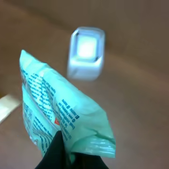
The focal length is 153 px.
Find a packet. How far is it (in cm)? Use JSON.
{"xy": [65, 117], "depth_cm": 8.4}
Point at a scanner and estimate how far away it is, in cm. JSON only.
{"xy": [87, 52], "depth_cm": 42.1}
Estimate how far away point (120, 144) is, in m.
0.391
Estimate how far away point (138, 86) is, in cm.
47.8
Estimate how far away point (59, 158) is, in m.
0.064
